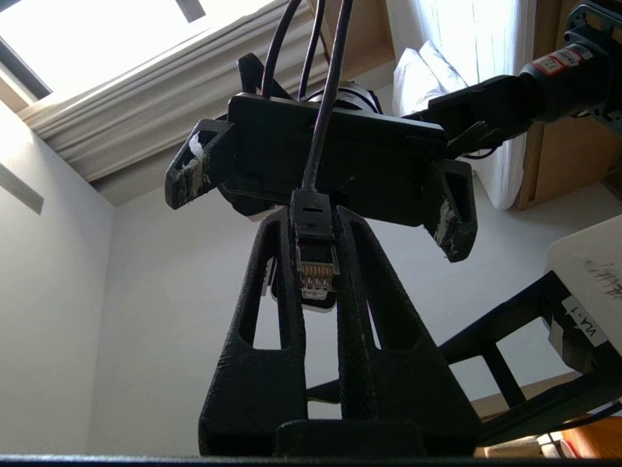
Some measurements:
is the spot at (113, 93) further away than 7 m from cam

No

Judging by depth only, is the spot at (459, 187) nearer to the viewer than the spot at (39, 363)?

Yes

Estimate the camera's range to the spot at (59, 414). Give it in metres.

2.367 m

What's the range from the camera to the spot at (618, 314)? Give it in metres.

0.345 m

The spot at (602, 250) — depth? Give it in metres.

0.378 m

